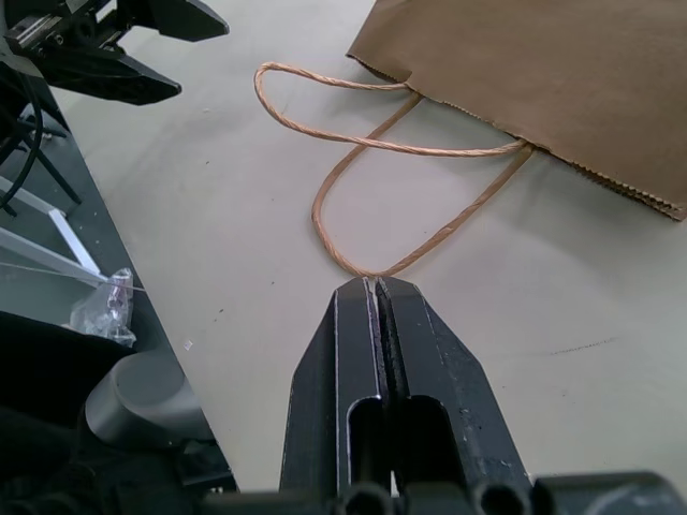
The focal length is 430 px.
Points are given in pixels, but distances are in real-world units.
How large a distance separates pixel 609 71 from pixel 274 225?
16.1 cm

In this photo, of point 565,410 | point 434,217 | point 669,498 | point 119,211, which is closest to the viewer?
point 669,498

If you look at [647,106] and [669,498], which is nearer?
[669,498]

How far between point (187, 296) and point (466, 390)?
19.1cm

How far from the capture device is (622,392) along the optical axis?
12.9 centimetres

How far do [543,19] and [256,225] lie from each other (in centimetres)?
16.8

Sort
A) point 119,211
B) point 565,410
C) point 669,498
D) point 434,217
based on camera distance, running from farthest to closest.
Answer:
1. point 119,211
2. point 434,217
3. point 565,410
4. point 669,498

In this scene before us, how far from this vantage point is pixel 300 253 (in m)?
0.208

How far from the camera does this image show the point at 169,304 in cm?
23.0

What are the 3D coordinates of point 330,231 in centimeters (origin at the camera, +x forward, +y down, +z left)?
(20.7, -1.3, 0.4)

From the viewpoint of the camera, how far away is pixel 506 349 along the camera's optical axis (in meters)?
0.148

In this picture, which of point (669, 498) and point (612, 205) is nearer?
point (669, 498)

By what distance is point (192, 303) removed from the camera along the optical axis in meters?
0.223

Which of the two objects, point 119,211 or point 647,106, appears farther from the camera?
point 119,211

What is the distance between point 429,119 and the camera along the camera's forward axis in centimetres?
21.3

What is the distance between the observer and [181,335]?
0.216 metres

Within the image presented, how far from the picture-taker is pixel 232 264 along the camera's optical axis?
0.223m

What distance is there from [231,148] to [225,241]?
72 mm

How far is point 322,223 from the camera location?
0.211m

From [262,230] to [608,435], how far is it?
171 millimetres

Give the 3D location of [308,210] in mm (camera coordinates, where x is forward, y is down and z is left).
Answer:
(219, -24, 15)

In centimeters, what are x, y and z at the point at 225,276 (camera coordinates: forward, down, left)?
(22.1, 1.0, 5.9)
